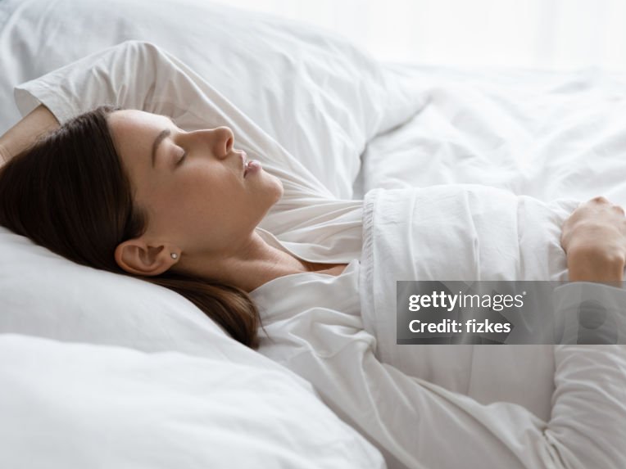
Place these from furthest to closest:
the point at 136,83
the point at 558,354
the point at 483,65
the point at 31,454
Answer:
1. the point at 483,65
2. the point at 136,83
3. the point at 558,354
4. the point at 31,454

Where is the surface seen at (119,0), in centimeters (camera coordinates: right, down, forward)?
(-40, -49, 153)

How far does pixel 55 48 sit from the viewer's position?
4.69 feet

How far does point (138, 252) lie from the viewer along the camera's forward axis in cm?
100

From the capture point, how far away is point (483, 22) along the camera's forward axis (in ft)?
8.12

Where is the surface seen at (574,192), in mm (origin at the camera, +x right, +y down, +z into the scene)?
(473, -75, 1330)

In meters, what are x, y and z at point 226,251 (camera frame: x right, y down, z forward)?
(-0.13, 0.02, 1.07)

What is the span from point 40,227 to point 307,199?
0.44 metres

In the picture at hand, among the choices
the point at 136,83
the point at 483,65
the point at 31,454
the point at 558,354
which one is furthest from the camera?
the point at 483,65

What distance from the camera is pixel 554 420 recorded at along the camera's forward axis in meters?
0.87

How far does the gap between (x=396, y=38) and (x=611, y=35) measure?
0.71 m

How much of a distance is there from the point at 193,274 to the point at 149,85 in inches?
16.2

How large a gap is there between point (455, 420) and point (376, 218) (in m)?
0.34

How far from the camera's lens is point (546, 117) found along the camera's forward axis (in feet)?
5.25

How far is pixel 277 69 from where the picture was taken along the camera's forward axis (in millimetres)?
1483

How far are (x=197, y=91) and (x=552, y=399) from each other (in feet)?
2.53

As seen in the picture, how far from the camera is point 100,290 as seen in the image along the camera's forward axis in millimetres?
852

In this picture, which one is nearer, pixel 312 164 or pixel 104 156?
pixel 104 156

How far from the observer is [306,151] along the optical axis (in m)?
1.40

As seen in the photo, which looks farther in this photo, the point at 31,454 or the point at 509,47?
the point at 509,47

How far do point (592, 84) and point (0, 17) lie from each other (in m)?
1.35

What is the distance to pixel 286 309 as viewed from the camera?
1.01 meters

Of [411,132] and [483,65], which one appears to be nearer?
[411,132]
